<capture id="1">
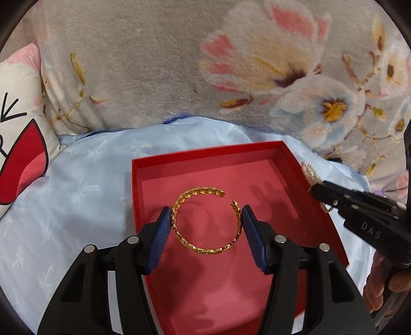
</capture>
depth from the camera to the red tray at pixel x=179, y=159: 21.4 centimeters
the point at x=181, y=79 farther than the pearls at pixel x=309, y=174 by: 5.9 centimeters
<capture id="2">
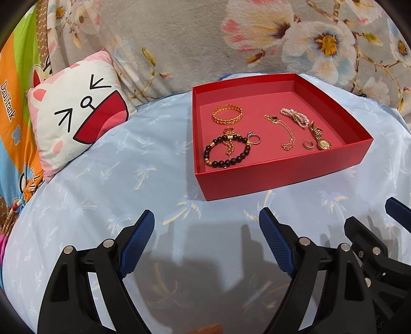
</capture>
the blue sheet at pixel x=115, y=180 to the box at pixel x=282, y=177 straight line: 24.7 centimeters
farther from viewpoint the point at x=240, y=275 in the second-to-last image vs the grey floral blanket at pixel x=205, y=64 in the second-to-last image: the grey floral blanket at pixel x=205, y=64 in the second-to-last image
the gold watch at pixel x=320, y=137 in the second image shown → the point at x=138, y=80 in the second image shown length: 52.6 centimeters
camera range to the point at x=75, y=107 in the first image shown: 23.6 centimeters
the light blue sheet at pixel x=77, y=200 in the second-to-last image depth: 17.6 centimeters
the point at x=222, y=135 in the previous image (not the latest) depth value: 27.5 centimeters
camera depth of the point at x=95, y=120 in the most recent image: 34.7 centimeters
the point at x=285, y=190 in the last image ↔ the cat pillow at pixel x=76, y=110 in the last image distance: 49.8 centimeters
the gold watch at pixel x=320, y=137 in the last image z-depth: 19.8 centimeters
